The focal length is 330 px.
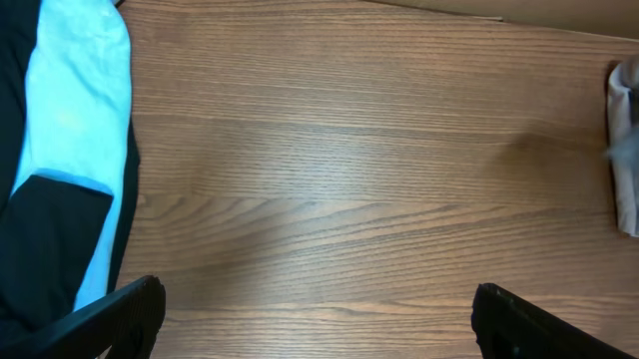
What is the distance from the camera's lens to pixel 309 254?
382 millimetres

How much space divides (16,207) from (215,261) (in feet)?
0.616

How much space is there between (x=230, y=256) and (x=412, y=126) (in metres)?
0.274

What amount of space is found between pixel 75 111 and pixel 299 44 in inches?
9.77

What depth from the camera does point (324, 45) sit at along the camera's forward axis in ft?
1.310

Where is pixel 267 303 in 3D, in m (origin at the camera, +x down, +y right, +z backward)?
(0.141, -0.062, -0.369)

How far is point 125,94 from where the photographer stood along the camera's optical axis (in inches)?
13.38

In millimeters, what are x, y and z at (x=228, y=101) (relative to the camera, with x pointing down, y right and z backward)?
(-92, -107, -373)

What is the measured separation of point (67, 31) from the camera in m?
0.313

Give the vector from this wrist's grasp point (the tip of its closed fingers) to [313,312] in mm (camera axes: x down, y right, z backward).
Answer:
(121, -9, -283)

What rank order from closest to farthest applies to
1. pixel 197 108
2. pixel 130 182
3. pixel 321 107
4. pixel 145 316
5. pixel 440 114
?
pixel 145 316, pixel 130 182, pixel 197 108, pixel 321 107, pixel 440 114

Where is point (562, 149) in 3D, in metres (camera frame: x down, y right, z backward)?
(-0.045, 0.344, -0.458)

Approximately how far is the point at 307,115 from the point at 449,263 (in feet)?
0.857

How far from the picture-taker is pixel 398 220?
40.5cm

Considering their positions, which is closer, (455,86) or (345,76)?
(345,76)

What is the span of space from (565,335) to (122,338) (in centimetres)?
9.8

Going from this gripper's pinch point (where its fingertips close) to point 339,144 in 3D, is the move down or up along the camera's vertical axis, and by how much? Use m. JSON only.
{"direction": "up", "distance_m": 0.078}

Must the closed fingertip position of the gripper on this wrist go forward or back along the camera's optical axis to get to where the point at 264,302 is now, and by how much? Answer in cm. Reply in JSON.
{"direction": "forward", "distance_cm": 27.3}

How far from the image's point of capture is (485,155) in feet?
1.424

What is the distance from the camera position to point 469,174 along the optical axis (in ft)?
1.403

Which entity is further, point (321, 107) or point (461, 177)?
point (461, 177)

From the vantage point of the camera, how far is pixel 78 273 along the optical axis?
31.8cm

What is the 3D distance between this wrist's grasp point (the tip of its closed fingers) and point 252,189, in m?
0.290

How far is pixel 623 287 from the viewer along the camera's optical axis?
46.5cm

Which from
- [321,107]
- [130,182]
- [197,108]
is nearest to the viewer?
[130,182]

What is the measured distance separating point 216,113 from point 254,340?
26.2cm
